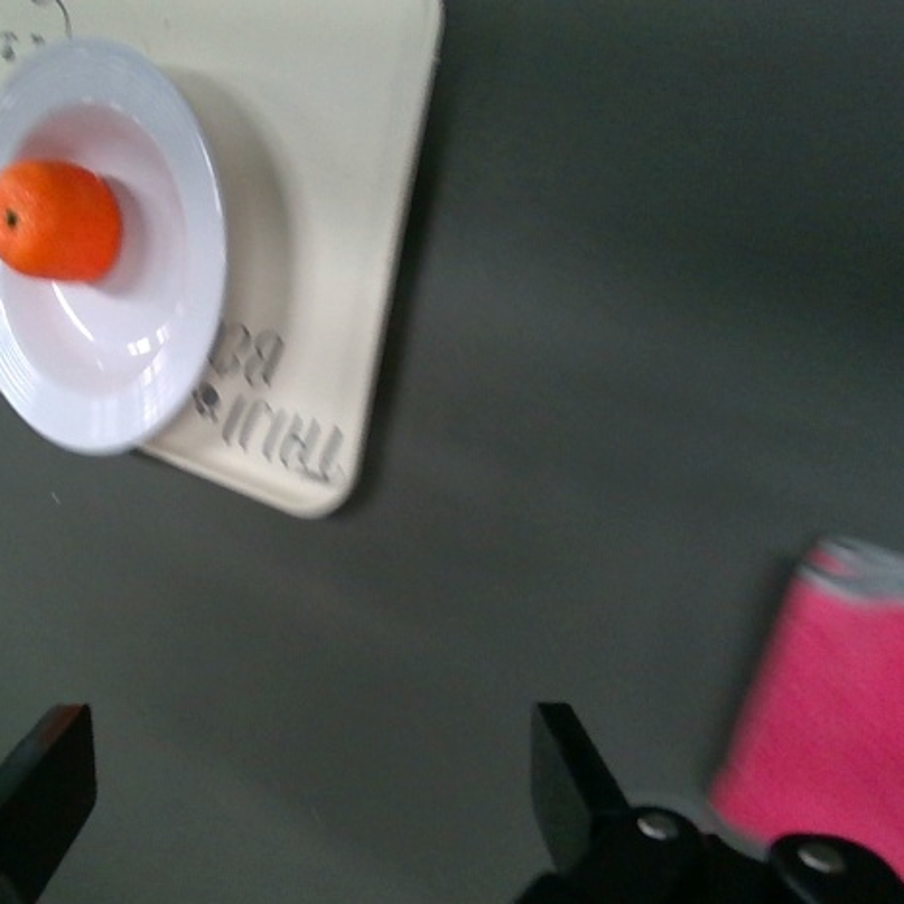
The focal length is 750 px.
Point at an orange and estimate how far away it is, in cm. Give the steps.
Pixel: (53, 217)
Edges: (50, 277), (59, 161)
Size in the image = √((59 − 50)² + (277 − 161)²) = 116 px
True size ≈ 6.2 cm
Distance = focal length × true size ÷ size in the image = 750 × 6.2 ÷ 116 = 40.1 cm
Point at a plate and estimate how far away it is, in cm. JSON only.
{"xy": [95, 362], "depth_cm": 46.4}
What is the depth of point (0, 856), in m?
0.116
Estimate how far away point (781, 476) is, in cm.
28.3
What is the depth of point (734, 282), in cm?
28.1
